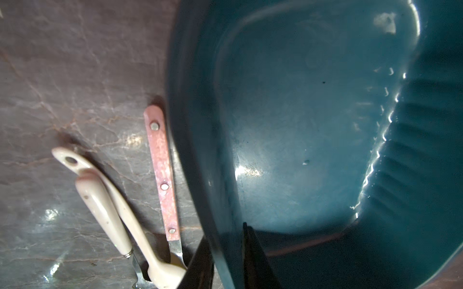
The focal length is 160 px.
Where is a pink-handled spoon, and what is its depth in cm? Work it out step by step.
Pixel: (161, 170)
Opposite edges: (156, 182), (173, 179)
Apparent span = sqrt((173 - 156)**2 + (182 - 179)**2) = 17 px
Actual span ~ 1.3 cm
Distance = focal length * actual span / apparent span = 160 * 1.3 / 17 = 12.2 cm
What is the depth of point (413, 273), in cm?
13.4
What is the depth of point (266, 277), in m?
0.060
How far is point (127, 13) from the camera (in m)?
0.085
